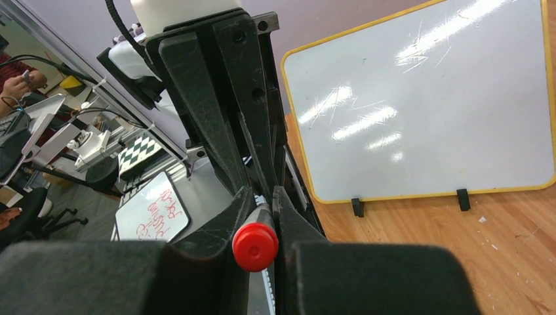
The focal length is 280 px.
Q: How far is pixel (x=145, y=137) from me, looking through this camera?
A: 1082mm
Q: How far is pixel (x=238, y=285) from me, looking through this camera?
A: 87mm
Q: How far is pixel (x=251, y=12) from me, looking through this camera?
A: 657mm
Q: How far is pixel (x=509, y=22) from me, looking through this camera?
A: 344mm
